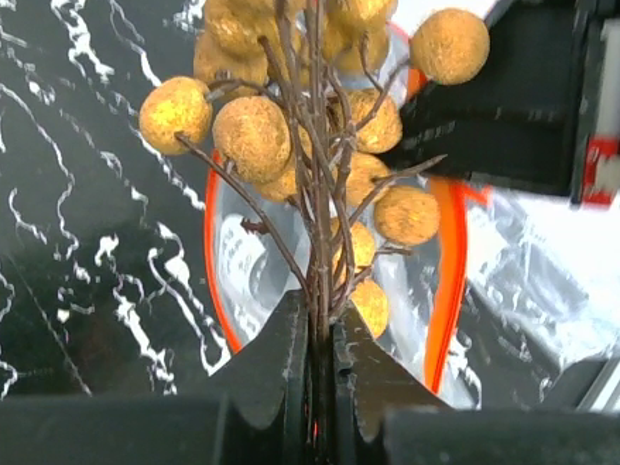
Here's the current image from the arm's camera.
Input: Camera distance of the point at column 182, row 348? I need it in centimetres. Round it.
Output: Approximately 35cm.
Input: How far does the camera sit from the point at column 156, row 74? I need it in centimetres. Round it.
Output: Approximately 46cm.
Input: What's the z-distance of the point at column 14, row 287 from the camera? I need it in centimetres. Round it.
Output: Approximately 32cm.
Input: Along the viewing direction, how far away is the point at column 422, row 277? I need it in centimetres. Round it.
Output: Approximately 48cm.
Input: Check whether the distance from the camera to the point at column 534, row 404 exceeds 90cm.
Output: No.
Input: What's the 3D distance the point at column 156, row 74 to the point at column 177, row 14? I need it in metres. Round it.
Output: Approximately 0.08m.
